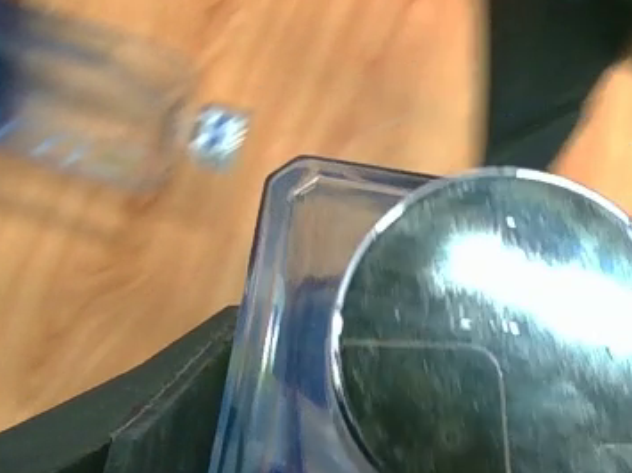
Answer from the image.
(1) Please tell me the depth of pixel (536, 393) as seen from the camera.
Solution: 3.3 inches
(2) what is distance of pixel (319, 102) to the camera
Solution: 19.1 inches
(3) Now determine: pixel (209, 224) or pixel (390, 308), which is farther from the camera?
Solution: Pixel (209, 224)
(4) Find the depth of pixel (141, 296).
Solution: 17.8 inches
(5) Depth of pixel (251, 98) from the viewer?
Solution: 19.1 inches
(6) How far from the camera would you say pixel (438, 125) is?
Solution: 19.1 inches
